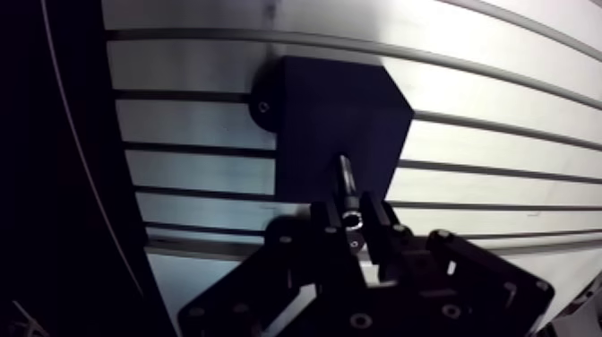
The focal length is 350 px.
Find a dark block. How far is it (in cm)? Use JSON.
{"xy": [339, 106], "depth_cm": 18.2}
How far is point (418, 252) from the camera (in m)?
0.112
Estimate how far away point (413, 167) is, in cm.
30.0
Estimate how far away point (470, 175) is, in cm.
30.5
